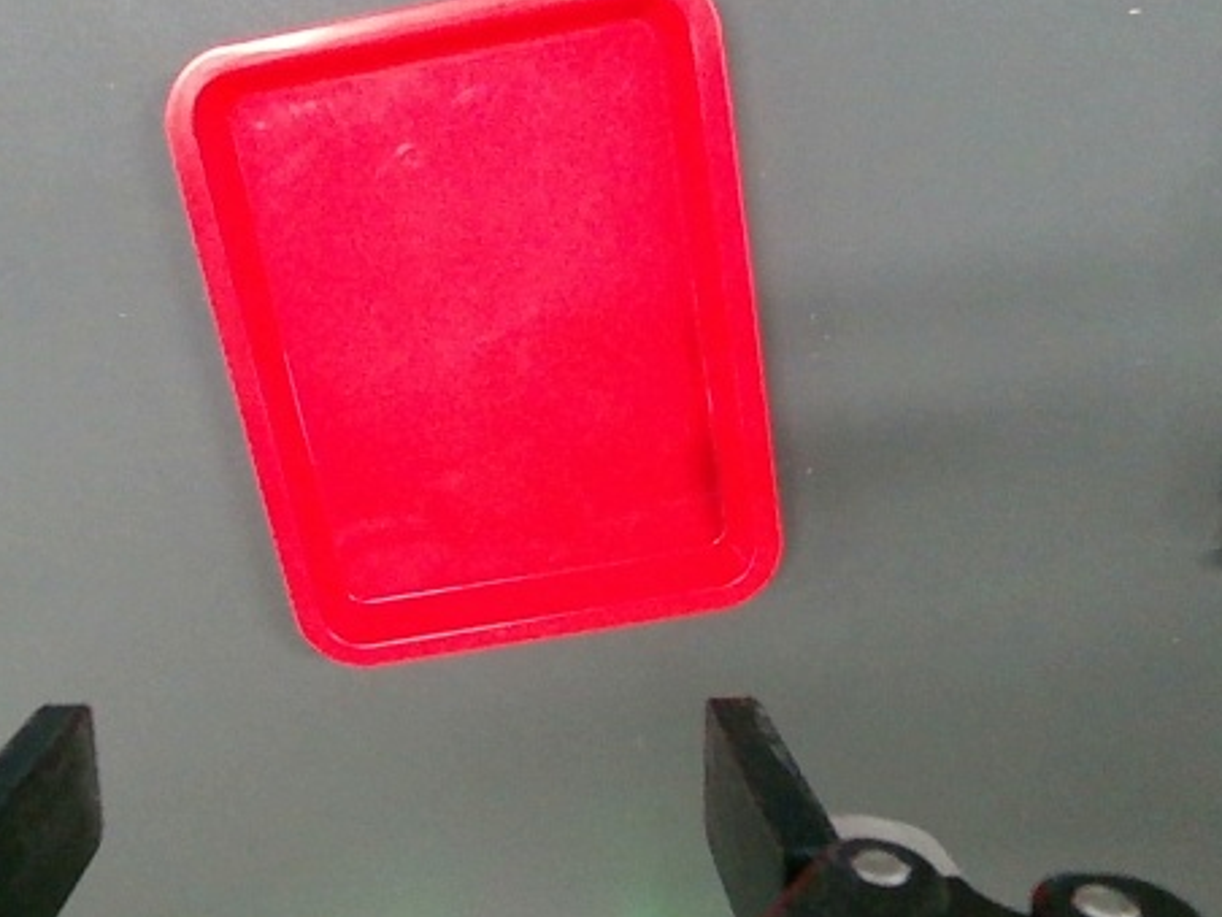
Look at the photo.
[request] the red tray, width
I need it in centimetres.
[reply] 26.3
